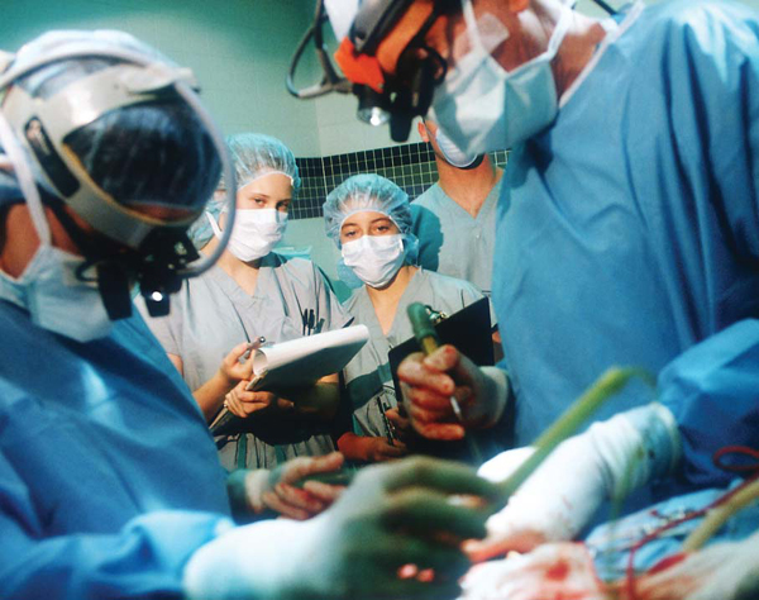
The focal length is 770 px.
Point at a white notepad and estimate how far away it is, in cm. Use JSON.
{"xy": [305, 358], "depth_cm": 145.8}
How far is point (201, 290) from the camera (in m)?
1.744
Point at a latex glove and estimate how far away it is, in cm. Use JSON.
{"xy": [578, 479], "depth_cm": 87.3}
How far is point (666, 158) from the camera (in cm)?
95.0
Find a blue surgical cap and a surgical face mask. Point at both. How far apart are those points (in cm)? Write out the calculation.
Blue surgical cap: at (373, 203), depth ≈ 190.6 cm
Surgical face mask: at (253, 232), depth ≈ 181.5 cm
Offset across the image ≈ 29.2 cm
Depth offset = 190.6 - 181.5 = 9.1 cm
Straight-line distance = √(offset across the image² + depth offset²) = √(29.2² + 9.1²) = 30.6 cm
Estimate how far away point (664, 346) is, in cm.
96.3
